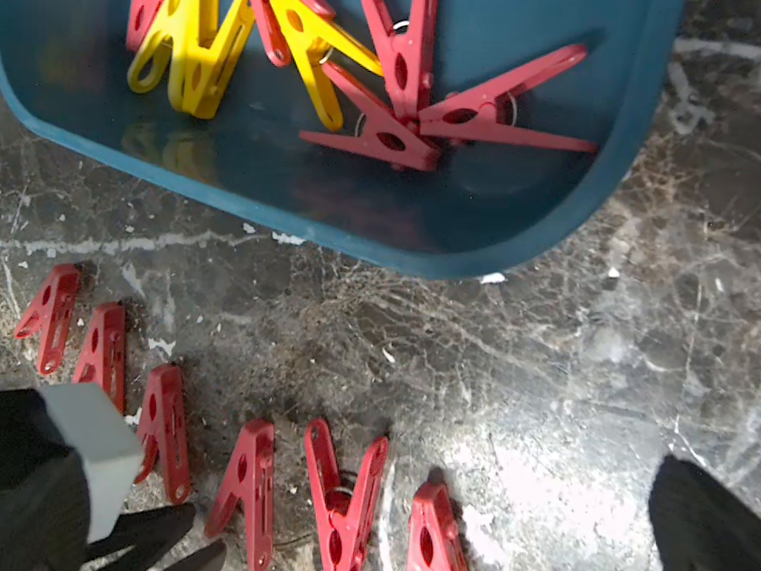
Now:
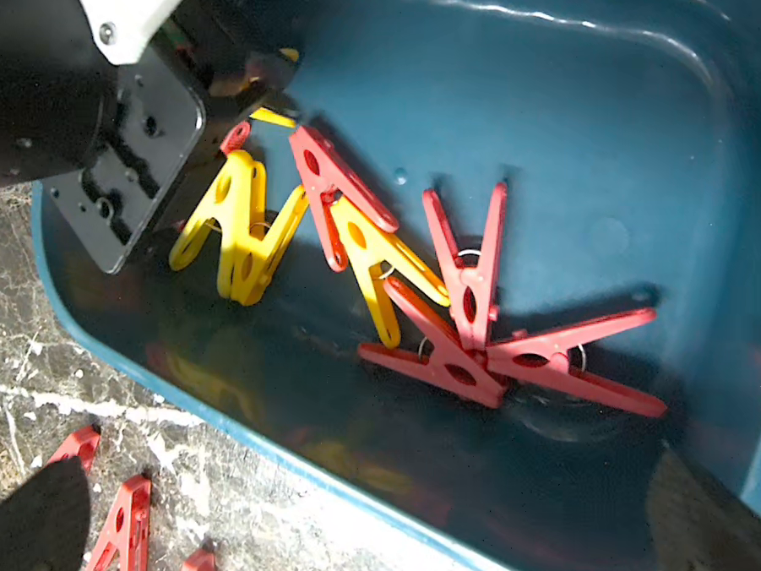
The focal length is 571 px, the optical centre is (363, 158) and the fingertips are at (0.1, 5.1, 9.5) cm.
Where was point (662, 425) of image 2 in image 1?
[584, 157]
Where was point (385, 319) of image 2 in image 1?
[325, 103]
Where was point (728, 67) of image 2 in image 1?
out of view
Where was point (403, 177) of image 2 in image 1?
out of view
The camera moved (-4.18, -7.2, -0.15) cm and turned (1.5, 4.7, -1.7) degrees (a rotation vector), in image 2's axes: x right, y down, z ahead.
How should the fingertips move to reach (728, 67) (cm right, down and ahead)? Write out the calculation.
Match in image 1: out of view, so can't triangulate
Estimated depth ≈ 17.9 cm
Right of the camera ≈ 11.5 cm
Down from the camera ≈ -2.7 cm
Offset = (right, down, depth) − fingertips = (11.5, -2.7, 17.9) − (0.1, 5.1, 9.5) = (11.4, -7.8, 8.4) cm
Between the fingers? no
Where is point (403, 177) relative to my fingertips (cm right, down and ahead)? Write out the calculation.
Match in image 1: out of view, so can't triangulate
Estimated depth ≈ 22.5 cm
Right of the camera = (x − centre x) × depth ÷ focal length = (403 − 363) × 22.5 ÷ 571 = 1.6 cm
Down from the camera = (y − centre y) × depth ÷ focal length = (177 − 158) × 22.5 ÷ 571 = 0.7 cm
Offset = (right, down, depth) − fingertips = (1.6, 0.7, 22.5) − (0.1, 5.1, 9.5) = (1.5, -4.4, 13.0) cm
Between the fingers? no
